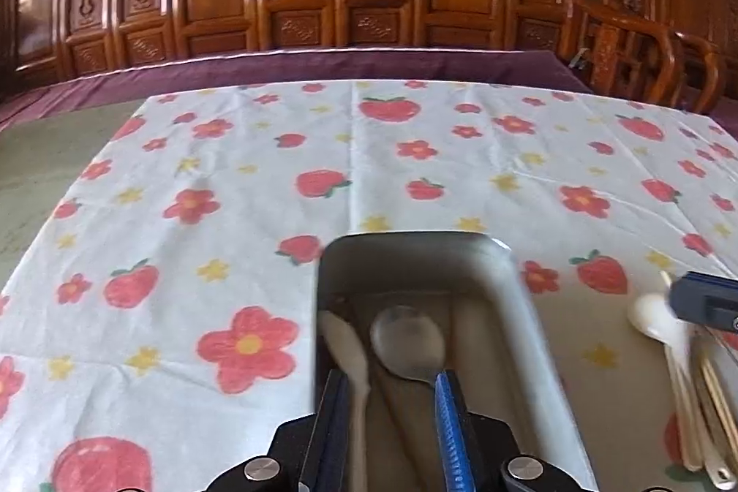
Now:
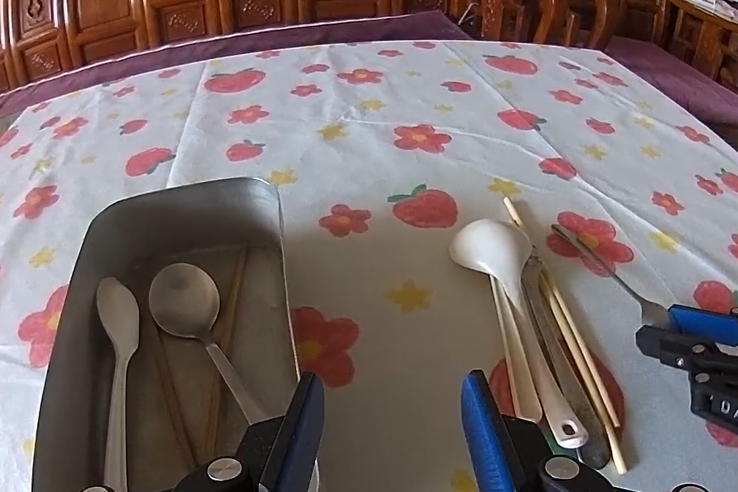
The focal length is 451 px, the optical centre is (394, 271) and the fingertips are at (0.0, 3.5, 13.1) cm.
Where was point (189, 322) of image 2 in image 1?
[422, 367]
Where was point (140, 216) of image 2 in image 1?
[362, 253]
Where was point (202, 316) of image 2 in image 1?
[435, 362]
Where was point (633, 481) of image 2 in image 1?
out of view
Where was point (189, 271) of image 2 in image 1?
[415, 316]
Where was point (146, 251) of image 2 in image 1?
[351, 286]
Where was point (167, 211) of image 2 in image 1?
[390, 253]
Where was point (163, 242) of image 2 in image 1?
[371, 280]
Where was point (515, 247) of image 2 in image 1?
[682, 320]
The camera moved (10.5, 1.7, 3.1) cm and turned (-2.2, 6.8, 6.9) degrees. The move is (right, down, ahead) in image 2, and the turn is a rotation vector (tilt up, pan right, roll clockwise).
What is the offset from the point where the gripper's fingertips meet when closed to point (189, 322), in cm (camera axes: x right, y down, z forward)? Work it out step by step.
Match in image 1: (422, 367)
Lens distortion: too large to triangulate
Depth: about 24.0 cm
Right of the camera: about -11.9 cm
Down from the camera: about 2.9 cm
Offset = (right, down, depth) - fingertips = (-11.9, 2.9, 24.0) - (0.0, 3.5, 13.1) = (-11.9, -0.6, 10.9) cm
Between the fingers? no
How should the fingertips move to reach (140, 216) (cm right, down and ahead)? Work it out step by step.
Match in image 1: (362, 253)
Lens distortion: too large to triangulate
Depth: about 25.1 cm
Right of the camera: about -16.0 cm
Down from the camera: about -3.5 cm
Offset = (right, down, depth) - fingertips = (-16.0, -3.5, 25.1) - (0.0, 3.5, 13.1) = (-16.0, -7.0, 12.0) cm
Between the fingers? no
